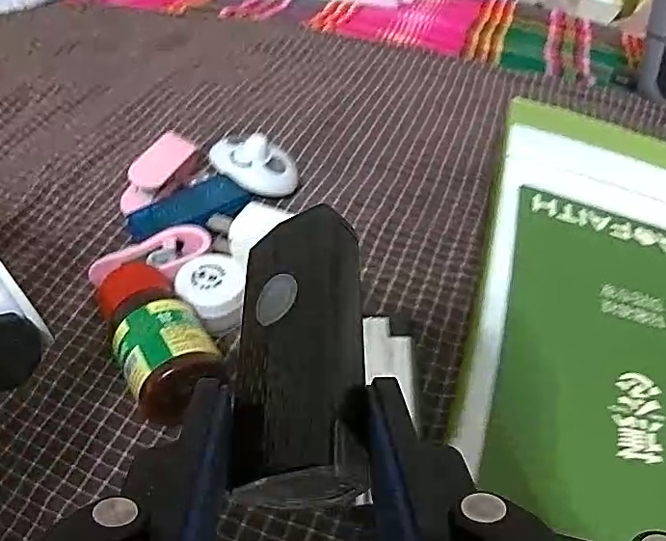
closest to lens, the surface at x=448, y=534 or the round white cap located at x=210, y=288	the surface at x=448, y=534
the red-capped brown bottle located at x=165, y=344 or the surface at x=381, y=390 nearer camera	the surface at x=381, y=390
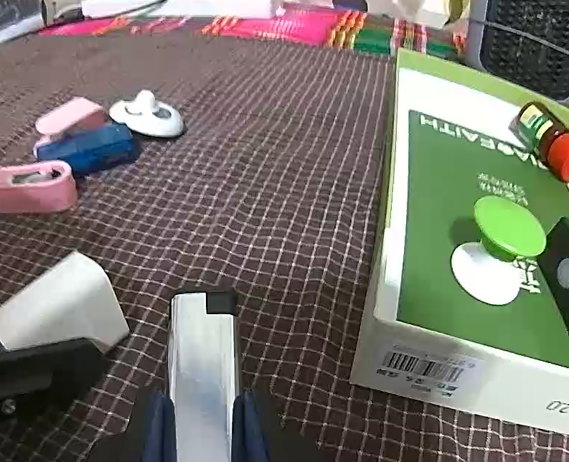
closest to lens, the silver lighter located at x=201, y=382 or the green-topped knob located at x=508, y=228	the silver lighter
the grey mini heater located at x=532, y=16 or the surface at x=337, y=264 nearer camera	the surface at x=337, y=264
